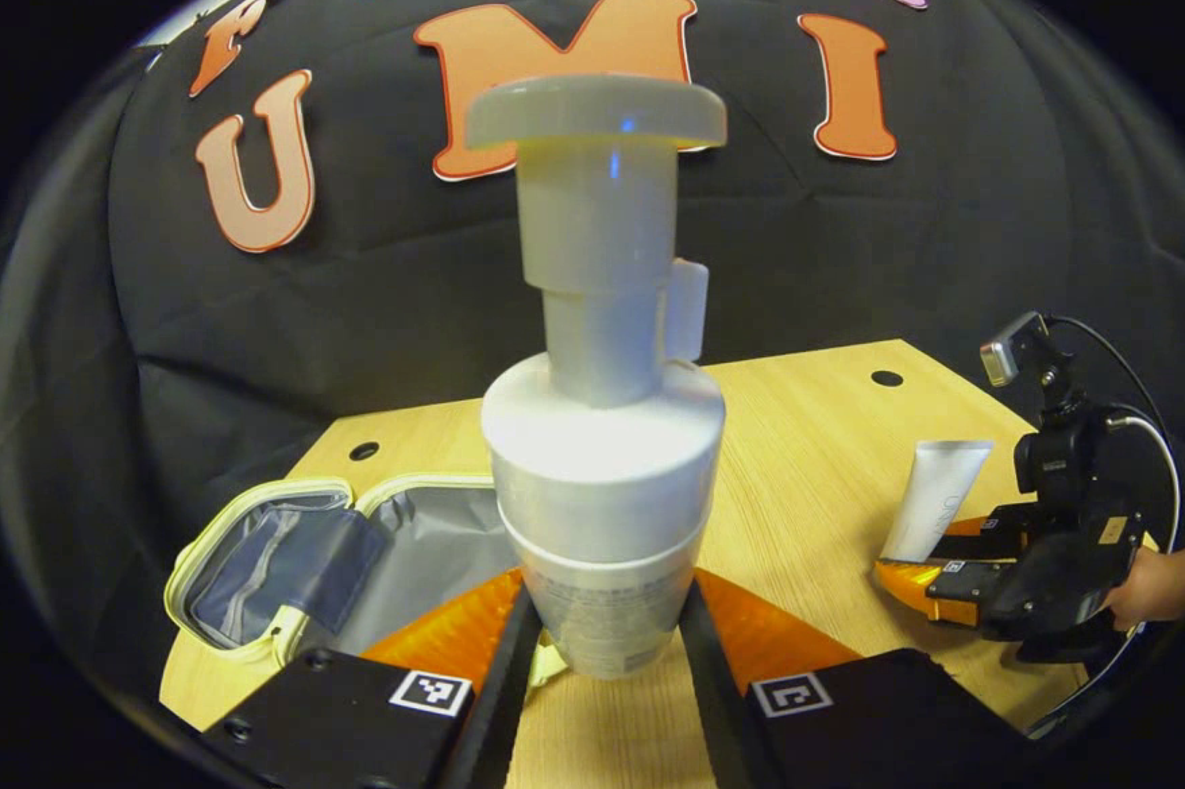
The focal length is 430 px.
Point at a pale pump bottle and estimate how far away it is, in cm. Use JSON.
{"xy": [603, 412], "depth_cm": 7.9}
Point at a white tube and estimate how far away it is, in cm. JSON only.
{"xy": [945, 459], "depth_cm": 21.5}
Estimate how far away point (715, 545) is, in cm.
39.6
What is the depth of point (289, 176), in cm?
40.8
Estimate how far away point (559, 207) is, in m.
0.062
